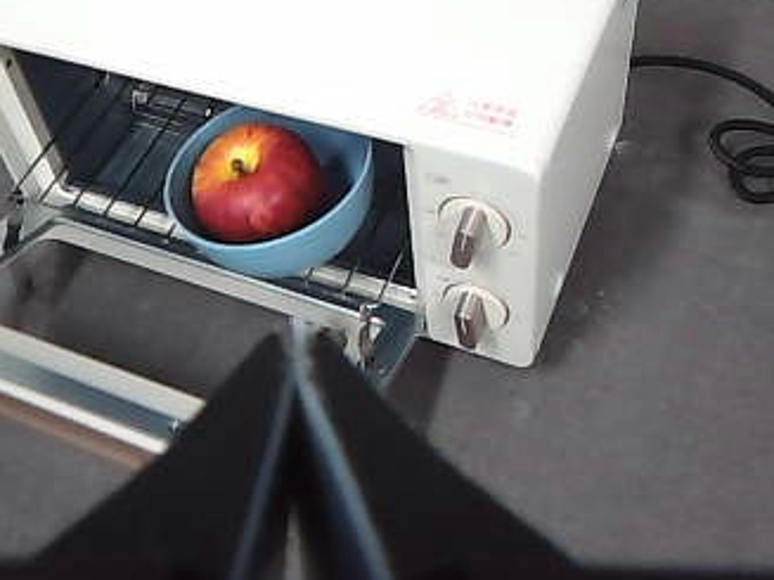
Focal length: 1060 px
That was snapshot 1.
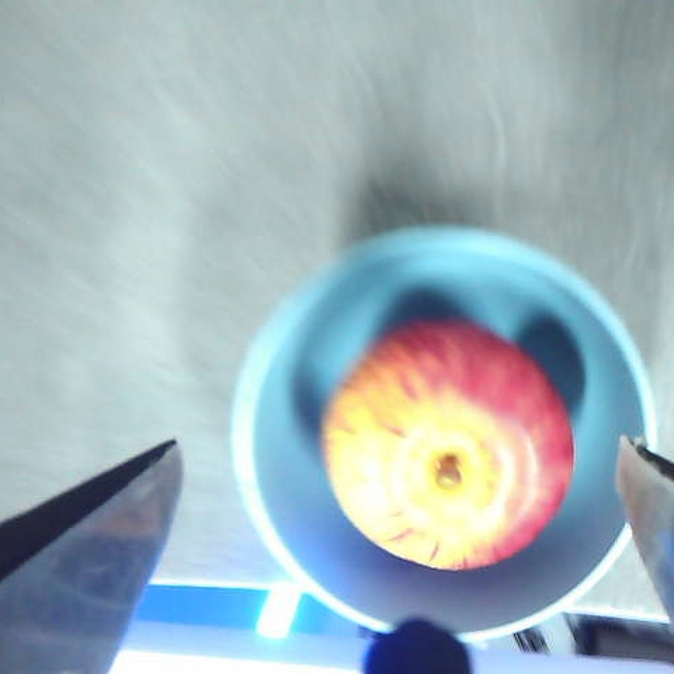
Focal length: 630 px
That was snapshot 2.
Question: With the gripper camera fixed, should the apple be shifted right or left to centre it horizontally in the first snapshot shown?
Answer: Right.

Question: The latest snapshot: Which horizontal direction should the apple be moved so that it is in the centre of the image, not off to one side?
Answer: Left.

